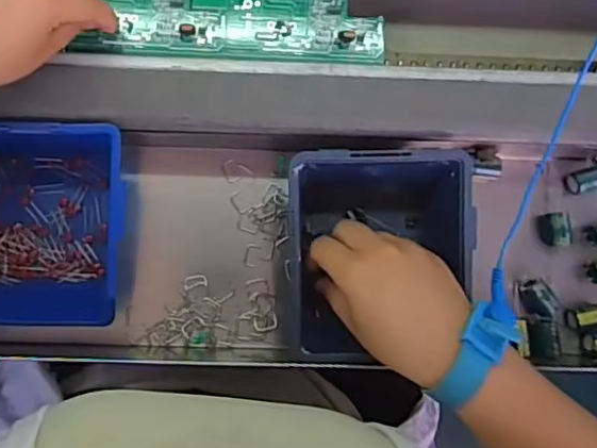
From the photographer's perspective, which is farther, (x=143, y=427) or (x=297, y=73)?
(x=297, y=73)

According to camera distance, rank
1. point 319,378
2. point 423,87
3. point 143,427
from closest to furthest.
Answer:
point 143,427 < point 423,87 < point 319,378

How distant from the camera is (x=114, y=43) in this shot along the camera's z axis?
1.356ft

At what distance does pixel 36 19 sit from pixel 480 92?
29.4 cm

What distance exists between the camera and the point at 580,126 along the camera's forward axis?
17.96 inches

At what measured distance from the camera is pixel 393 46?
556 mm

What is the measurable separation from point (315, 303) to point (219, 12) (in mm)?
219

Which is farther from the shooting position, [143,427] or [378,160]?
[378,160]

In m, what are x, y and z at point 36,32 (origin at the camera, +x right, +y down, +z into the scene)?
(-0.150, -0.110, 0.337)

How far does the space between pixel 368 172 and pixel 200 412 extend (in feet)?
0.651

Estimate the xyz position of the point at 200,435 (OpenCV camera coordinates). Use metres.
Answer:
(-0.052, 0.111, 0.334)

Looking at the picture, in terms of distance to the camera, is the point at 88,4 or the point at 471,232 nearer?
the point at 88,4

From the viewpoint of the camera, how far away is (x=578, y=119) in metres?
0.456

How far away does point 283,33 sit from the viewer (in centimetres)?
43.1

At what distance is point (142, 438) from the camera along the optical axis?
32.4 centimetres

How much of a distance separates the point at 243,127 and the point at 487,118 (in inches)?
6.63

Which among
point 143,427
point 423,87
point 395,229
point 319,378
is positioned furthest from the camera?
point 319,378

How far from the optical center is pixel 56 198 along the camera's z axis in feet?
1.462

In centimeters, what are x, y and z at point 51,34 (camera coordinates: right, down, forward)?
(-14.7, -11.3, 35.1)

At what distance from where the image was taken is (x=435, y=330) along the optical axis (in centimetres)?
38.0

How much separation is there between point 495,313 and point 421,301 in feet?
0.139

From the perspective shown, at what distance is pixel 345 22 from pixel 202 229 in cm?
27.8

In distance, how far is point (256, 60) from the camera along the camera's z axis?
1.395 feet
